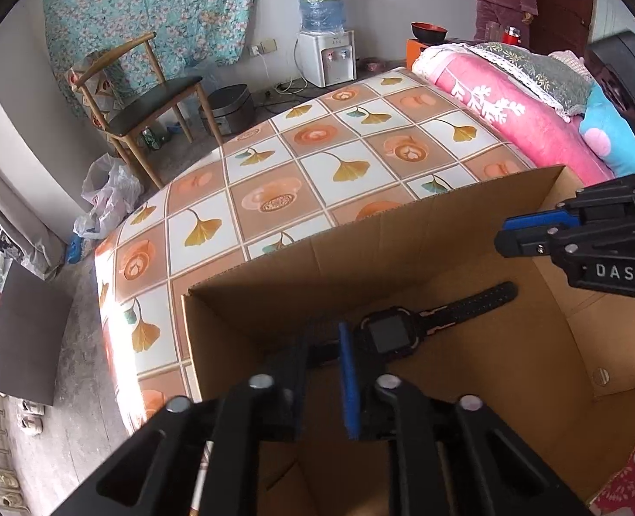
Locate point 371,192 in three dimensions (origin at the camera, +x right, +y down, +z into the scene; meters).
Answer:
(0.060, -0.074, 0.289)

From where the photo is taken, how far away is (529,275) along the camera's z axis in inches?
8.37

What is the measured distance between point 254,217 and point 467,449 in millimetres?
288

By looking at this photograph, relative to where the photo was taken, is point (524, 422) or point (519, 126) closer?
point (524, 422)

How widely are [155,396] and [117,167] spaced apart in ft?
4.412

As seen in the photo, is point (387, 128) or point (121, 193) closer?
point (387, 128)

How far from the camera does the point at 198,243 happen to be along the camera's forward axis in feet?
0.965

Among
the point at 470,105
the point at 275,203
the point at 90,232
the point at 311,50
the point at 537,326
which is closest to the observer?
the point at 537,326

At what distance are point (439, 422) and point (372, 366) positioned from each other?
0.031 m

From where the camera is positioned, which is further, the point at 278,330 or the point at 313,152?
the point at 313,152

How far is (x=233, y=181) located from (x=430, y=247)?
26.8 centimetres

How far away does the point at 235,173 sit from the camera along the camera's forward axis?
34.6cm

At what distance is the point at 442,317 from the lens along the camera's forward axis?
206mm

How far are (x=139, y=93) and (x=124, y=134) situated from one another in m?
0.810

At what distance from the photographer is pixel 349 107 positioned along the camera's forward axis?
1.275 ft

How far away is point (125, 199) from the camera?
1025 mm

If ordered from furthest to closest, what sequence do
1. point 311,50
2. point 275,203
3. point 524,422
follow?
1. point 311,50
2. point 275,203
3. point 524,422

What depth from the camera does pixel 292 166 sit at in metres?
0.329

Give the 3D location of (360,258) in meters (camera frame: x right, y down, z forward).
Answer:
(0.027, 0.000, 0.166)

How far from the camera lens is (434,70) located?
46.3 cm

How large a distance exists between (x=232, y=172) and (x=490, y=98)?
0.494 metres

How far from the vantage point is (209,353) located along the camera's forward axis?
12.8 cm

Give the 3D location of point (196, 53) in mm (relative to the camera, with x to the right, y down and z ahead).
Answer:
(-717, -1220, 1125)
